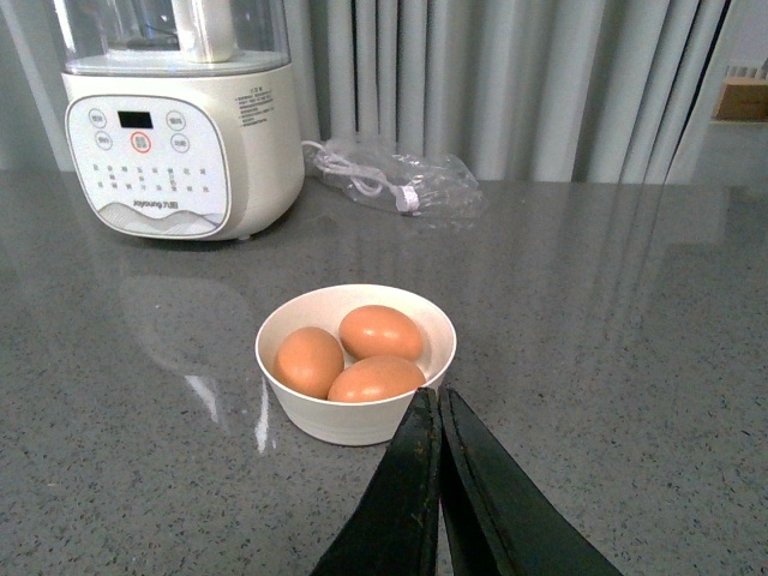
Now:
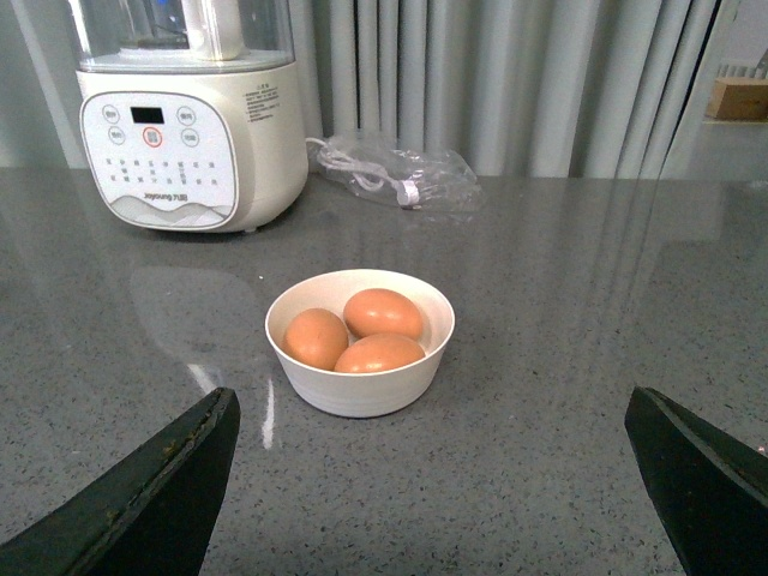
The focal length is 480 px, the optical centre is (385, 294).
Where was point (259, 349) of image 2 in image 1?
[251, 368]
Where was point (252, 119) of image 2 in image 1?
[245, 124]
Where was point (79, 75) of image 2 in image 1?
[65, 77]
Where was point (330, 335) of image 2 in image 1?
[324, 357]
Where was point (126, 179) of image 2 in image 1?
[114, 186]
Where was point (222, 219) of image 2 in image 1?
[214, 227]
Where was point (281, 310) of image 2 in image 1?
[272, 329]
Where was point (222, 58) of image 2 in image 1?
[214, 60]
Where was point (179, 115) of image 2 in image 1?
[168, 120]
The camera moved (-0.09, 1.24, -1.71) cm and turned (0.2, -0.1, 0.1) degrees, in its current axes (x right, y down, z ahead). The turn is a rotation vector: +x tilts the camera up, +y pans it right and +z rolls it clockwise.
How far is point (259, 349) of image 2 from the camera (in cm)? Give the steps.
In image 1: (251, 368)
Lens distortion: small
With the camera's turn undone = (251, 368) rotated by (-0.2, 0.1, -0.1) degrees = (252, 370)
Shift in y = 370 - 349 = 21 px
Pixels from centre = 370 - 294 = 76 px
Depth = (focal length * move down - pixels from centre * move ahead) / shift = (480 * 1.24 - 76 * (-1.71)) / 21 = (595.2 - (-129.96)) / 21 = 725.16 / 21 = 34.5 cm
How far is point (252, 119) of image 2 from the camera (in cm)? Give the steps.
In image 1: (245, 124)
Lens distortion: small
With the camera's turn undone = (245, 124) rotated by (-0.2, 0.1, -0.1) degrees = (246, 126)
Shift in y = 126 - 119 = 7 px, too small to triangulate
Depth by eye ≈ 44.8 cm
